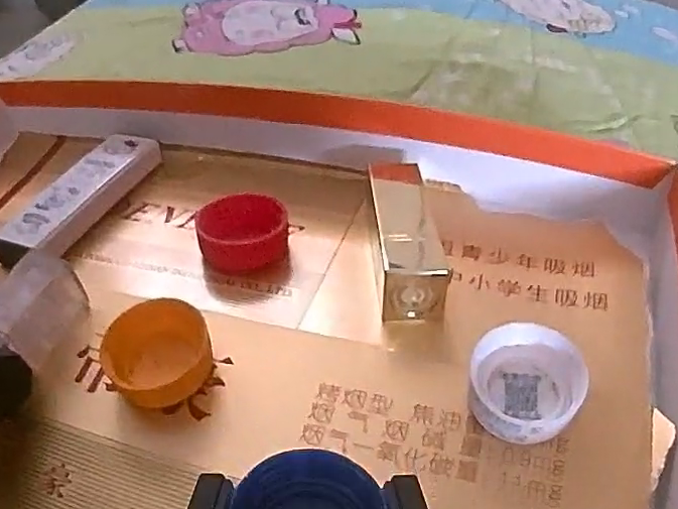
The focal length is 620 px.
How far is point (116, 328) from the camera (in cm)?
16.7
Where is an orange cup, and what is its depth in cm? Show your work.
Position in the image: (159, 344)
Edges: (104, 371), (208, 336)
Size in pixels = √((208 − 104)² + (371 − 336)²) = 110 px
Physical size ≈ 3.0 cm
Depth = focal length × physical size ÷ size in pixels = 620 × 3.0 ÷ 110 = 16.9 cm
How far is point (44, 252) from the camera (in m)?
0.181
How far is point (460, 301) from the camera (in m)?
0.183
